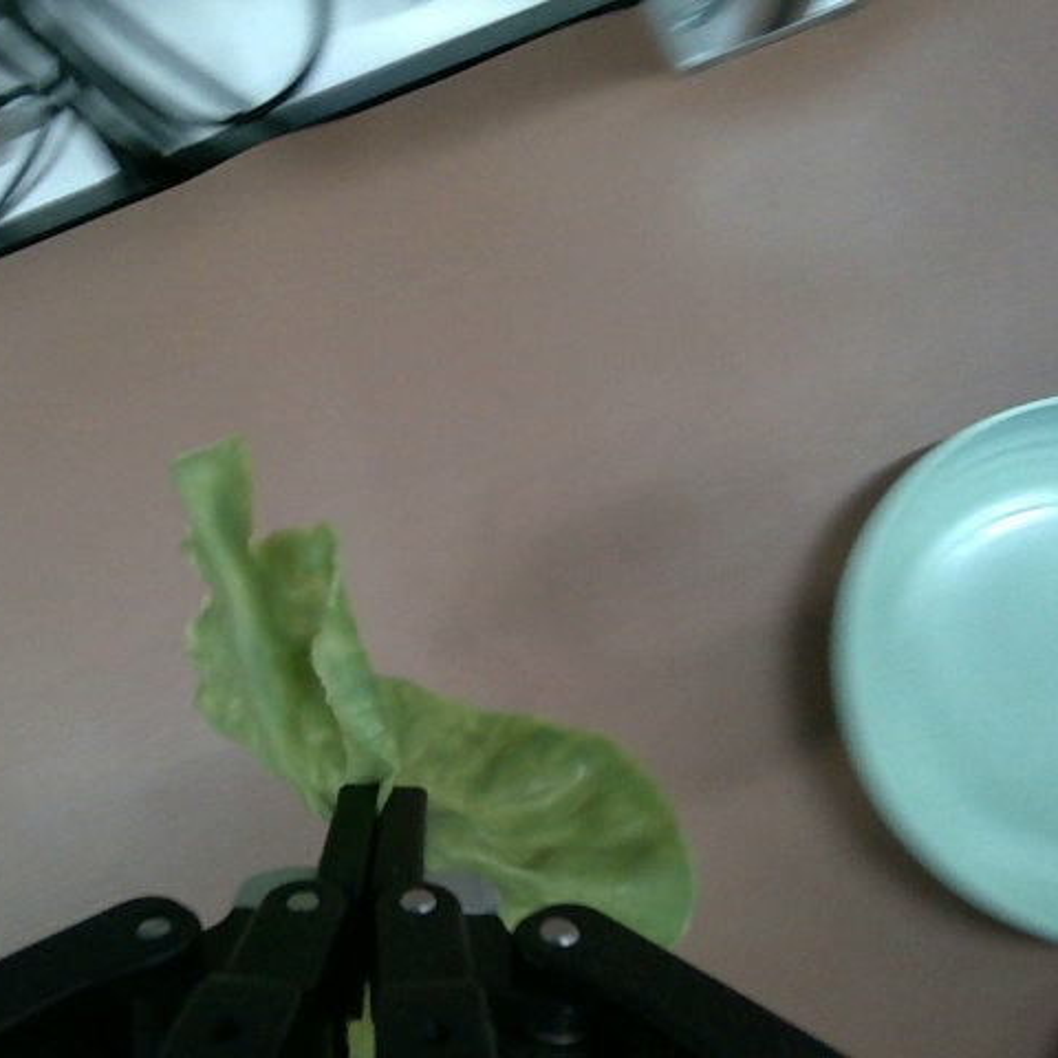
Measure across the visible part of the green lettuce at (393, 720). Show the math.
Real size: about 11.6 cm
Opposite edges: (190, 557), (669, 942)
Size in the image = sqrt((669 - 190)^2 + (942 - 557)^2) = 615 px
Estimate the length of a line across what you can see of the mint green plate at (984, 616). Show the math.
Real size: about 17.4 cm
Opposite edges: (983, 422), (983, 907)
Size in the image = 907 - 422 = 485 px
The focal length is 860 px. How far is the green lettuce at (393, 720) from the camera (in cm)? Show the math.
Depth = focal length * real size / size in the image = 860 * 11.6 / 615 = 16.2 cm
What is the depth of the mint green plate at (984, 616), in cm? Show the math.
Depth = focal length * real size / size in the image = 860 * 17.4 / 485 = 30.9 cm
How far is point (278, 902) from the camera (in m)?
0.12
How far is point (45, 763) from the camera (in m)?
0.35
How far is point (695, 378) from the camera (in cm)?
34.7
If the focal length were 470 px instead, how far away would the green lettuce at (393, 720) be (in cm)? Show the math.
Depth = focal length * real size / size in the image = 470 * 11.6 / 615 = 8.9 cm
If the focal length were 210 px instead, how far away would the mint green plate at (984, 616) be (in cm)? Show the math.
Depth = focal length * real size / size in the image = 210 * 17.4 / 485 = 7.5 cm
